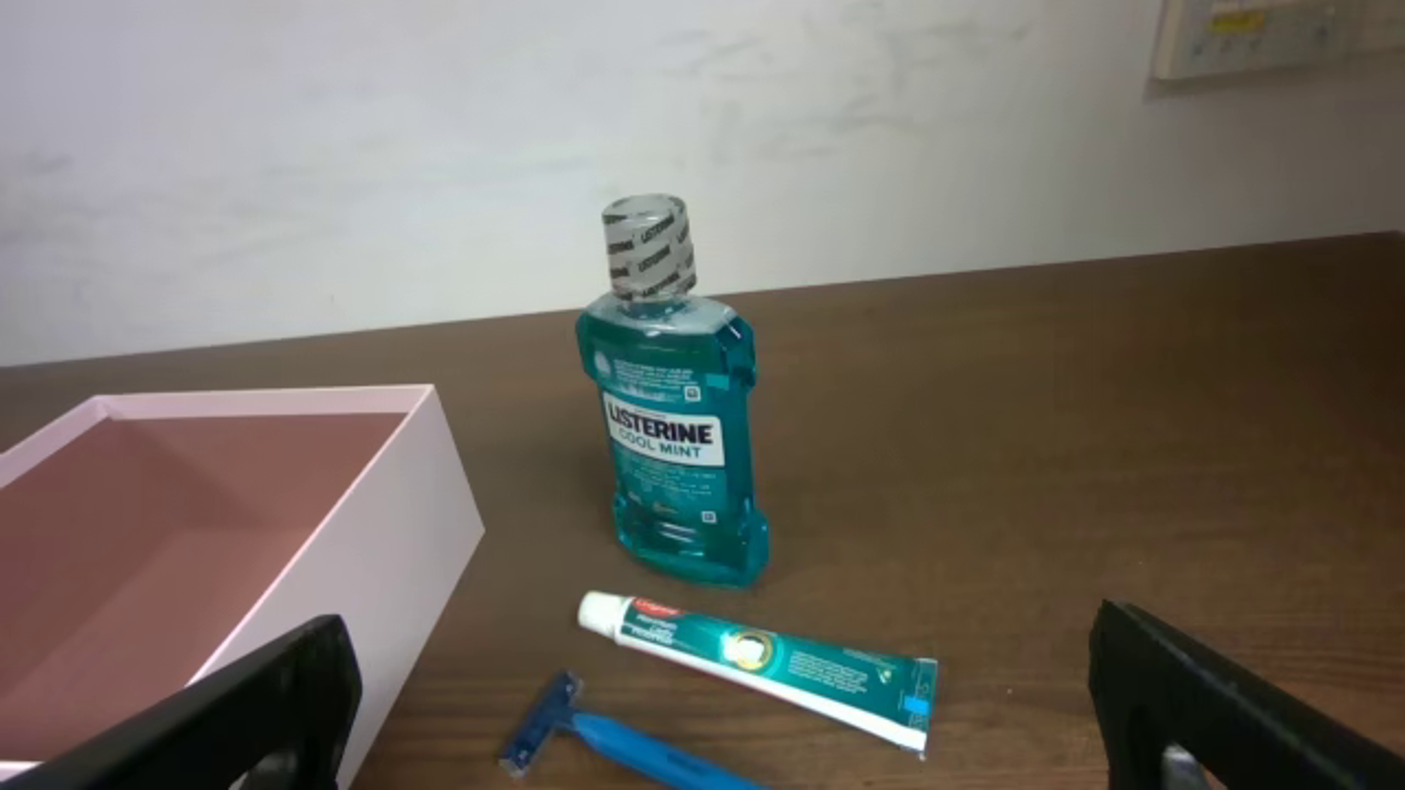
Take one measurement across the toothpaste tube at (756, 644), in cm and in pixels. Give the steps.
Real size ≈ 12.9 cm
Opposite edges: (625, 597), (932, 709)
Apparent size = √((932 − 625)² + (709 − 597)²) = 327 px
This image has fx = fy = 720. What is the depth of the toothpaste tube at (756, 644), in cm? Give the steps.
Depth = focal length × real size ÷ apparent size = 720 × 12.9 ÷ 327 = 28.4 cm
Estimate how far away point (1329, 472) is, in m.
0.35
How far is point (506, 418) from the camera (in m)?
0.48
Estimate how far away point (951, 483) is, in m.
0.37
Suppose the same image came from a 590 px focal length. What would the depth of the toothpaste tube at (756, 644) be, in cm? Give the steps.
Depth = focal length × real size ÷ apparent size = 590 × 12.9 ÷ 327 = 23.3 cm
